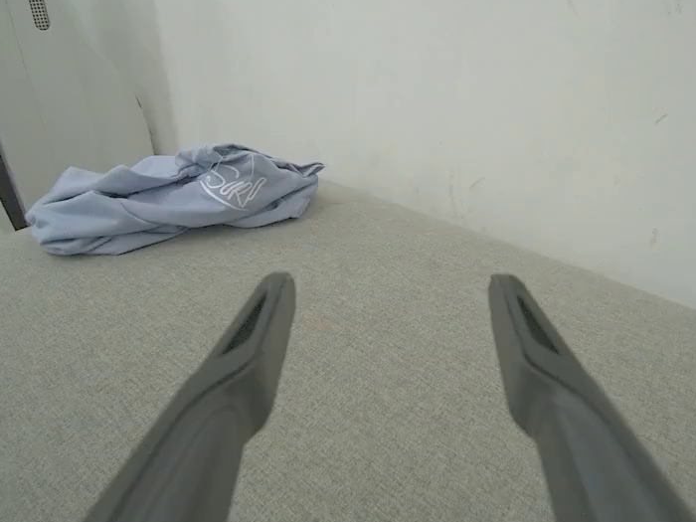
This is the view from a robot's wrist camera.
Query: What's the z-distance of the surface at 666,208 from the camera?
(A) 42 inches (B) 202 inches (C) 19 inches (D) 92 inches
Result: (C) 19 inches
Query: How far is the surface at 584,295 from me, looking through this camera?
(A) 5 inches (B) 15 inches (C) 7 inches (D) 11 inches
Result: (B) 15 inches
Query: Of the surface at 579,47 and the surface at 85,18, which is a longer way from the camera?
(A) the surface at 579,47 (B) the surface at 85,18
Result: (B) the surface at 85,18
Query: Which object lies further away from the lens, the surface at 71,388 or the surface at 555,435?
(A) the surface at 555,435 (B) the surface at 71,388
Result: (B) the surface at 71,388
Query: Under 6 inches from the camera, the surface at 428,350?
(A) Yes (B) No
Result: (B) No
